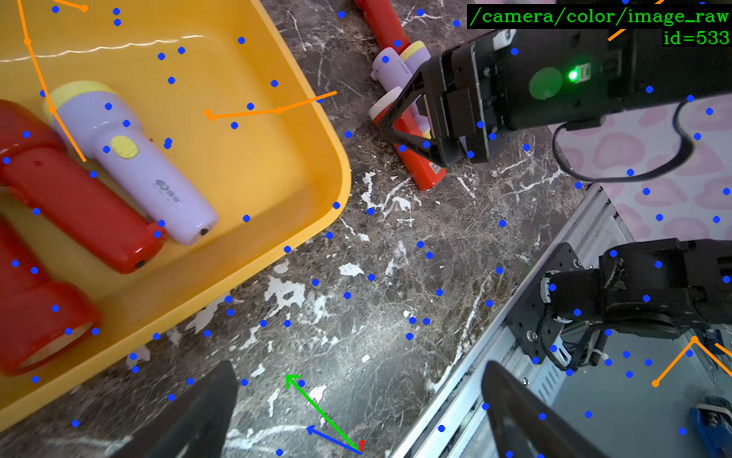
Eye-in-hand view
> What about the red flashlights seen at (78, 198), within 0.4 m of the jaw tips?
Yep.
